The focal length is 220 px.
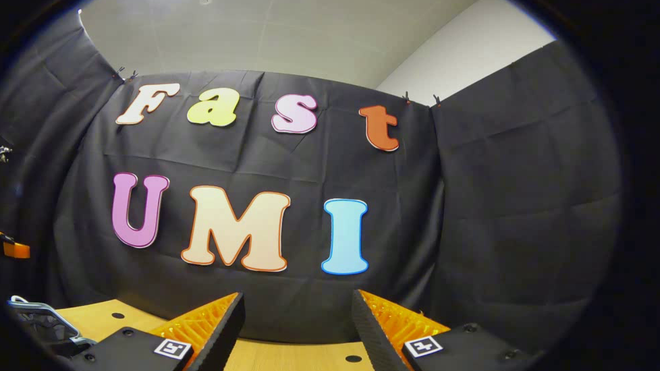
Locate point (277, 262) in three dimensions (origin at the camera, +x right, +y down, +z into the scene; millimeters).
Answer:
(-172, 292, 663)

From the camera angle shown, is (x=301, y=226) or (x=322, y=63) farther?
(x=322, y=63)

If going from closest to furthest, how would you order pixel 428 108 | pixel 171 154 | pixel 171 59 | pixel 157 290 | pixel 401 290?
pixel 157 290, pixel 171 154, pixel 401 290, pixel 428 108, pixel 171 59

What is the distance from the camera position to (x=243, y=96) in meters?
0.846

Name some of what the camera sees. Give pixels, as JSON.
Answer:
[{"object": "open suitcase", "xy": [41, 318]}]

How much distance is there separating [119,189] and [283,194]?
0.676 metres

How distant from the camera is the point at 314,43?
1.697 meters

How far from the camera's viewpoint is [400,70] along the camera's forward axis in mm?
1871

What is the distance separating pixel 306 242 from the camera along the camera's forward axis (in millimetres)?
715

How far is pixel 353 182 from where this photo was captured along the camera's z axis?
847 mm

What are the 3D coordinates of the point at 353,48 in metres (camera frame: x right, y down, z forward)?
(0.288, -1.548, 1.741)

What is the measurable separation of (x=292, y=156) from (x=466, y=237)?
82.5 cm

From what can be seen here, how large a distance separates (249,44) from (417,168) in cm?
205.4

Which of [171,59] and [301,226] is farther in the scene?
[171,59]

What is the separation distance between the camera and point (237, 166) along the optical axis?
2.407 ft

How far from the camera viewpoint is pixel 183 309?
0.499 m

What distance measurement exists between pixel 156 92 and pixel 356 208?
114.8 cm

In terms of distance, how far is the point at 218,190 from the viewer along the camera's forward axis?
67.5 cm
